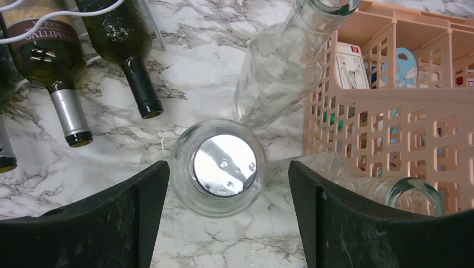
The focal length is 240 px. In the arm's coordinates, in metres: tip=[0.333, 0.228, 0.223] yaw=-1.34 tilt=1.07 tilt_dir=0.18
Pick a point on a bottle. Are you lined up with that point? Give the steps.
Bottle: at (119, 36)
Spot straight below the gripper: (229, 166)
Gap right in the image ≈ -0.129 m
Gap up in the image ≈ 0.169 m
Image right, in the arm's axes = (cos(yaw), sin(yaw)) = (cos(-1.34), sin(-1.34)) = (0.229, -0.973)
Image up, in the arm's axes = (-sin(yaw), cos(yaw)) = (0.973, 0.229)
Move = gap right × image right + gap up × image up = -0.129 × (0.229, -0.973) + 0.169 × (0.973, 0.229) = (0.135, 0.164) m
New position = tip + move = (0.333, 0.228) + (0.135, 0.164) = (0.468, 0.392) m
Distance to move = √(0.135² + 0.164²) = 0.212 m
Lined up (within 0.02 m)? 0.212 ≥ 0.02, so no
